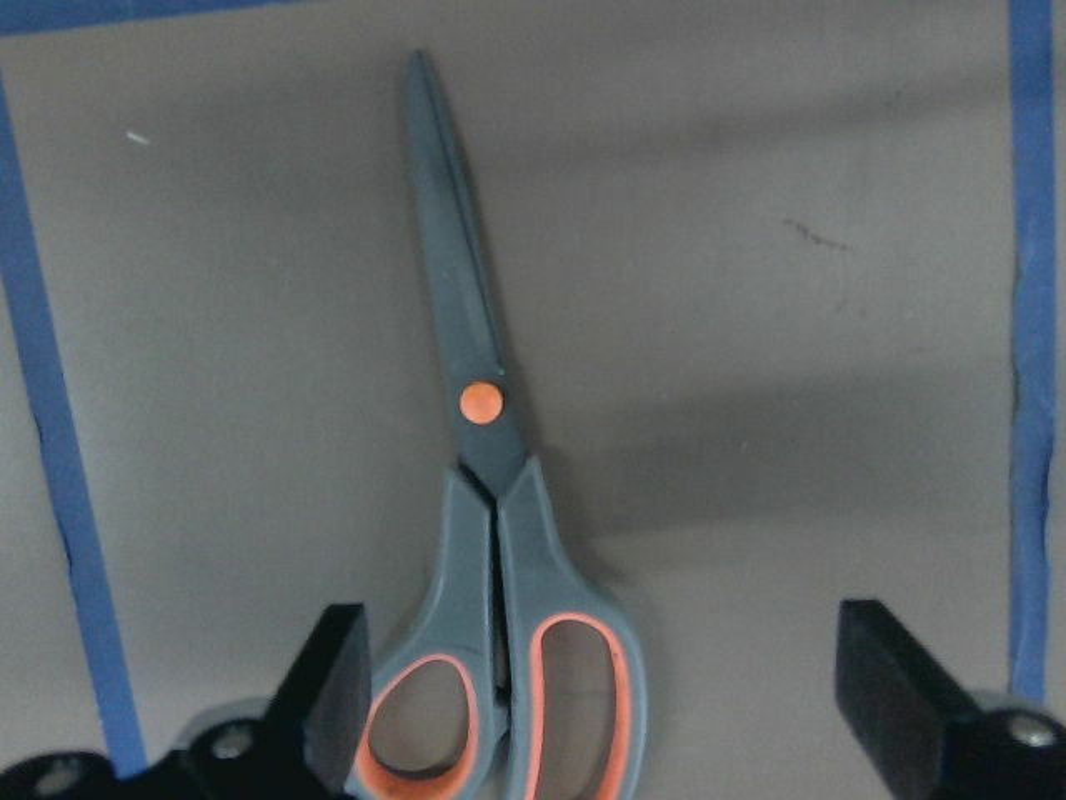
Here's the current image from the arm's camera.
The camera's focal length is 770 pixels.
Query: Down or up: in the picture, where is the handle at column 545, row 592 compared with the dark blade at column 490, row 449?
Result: Down.
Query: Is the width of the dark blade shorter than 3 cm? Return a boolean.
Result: True
